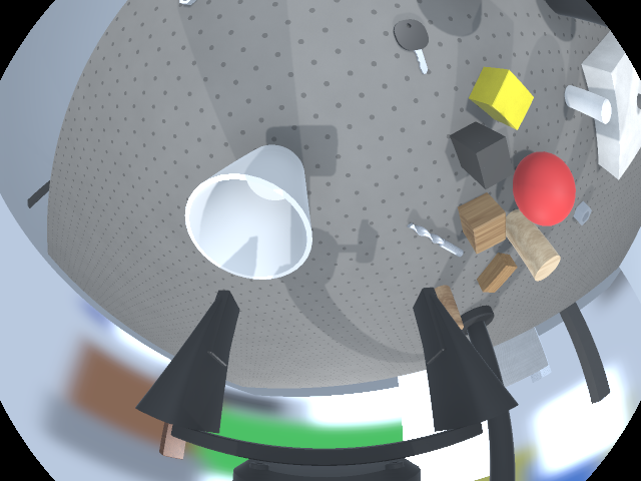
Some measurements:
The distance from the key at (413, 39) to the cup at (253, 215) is 190 mm.
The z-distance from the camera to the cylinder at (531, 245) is 161 mm.
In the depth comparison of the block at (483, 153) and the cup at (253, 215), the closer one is the block.
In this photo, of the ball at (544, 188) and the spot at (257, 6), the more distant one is the ball at (544, 188).
